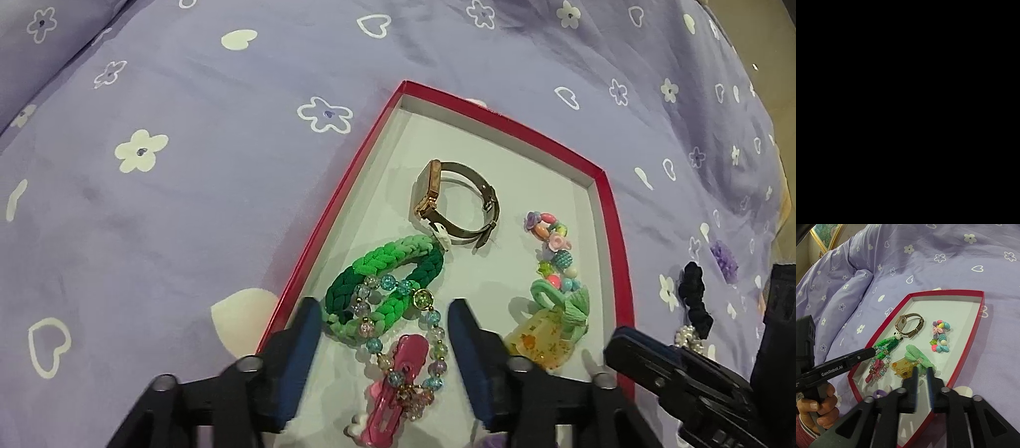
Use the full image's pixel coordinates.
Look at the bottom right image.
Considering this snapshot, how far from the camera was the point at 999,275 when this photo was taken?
0.150m

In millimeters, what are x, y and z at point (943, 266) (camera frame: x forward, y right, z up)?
(277, 107, 230)

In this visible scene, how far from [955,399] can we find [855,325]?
46.0cm

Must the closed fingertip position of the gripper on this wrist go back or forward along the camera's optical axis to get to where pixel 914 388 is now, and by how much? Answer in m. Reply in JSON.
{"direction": "back", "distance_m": 0.043}

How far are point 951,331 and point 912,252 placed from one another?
368mm

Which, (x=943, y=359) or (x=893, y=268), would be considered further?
(x=893, y=268)

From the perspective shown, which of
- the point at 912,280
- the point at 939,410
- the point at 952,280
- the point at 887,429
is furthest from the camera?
the point at 912,280

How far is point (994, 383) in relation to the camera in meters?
0.086

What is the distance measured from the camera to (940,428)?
0.288 ft

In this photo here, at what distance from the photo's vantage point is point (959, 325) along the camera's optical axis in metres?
0.169

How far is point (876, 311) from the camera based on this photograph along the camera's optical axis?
14.94 inches

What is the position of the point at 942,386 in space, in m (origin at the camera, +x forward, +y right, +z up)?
(0.080, 0.029, -0.043)

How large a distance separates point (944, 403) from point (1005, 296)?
0.220 metres

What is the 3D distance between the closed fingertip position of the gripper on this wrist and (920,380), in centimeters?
3.1

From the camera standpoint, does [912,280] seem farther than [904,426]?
Yes

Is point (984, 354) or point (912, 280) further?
point (912, 280)

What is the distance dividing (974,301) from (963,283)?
0.067 metres

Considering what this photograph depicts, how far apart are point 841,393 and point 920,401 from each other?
0.731ft

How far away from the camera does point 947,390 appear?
7.3 cm

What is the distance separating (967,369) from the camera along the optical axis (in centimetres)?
11.8

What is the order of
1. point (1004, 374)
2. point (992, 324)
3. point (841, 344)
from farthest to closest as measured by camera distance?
point (841, 344) → point (992, 324) → point (1004, 374)

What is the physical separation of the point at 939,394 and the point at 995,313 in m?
0.168

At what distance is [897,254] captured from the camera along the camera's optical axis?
1.204 ft

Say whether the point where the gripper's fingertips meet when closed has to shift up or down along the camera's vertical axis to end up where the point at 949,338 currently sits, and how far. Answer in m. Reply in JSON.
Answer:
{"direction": "up", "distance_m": 0.040}

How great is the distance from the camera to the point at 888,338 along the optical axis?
0.236 m

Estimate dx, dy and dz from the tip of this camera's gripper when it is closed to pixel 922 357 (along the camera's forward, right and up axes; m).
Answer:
(0.018, 0.005, 0.015)

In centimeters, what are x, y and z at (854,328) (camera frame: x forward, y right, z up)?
(41.3, -22.8, 3.3)
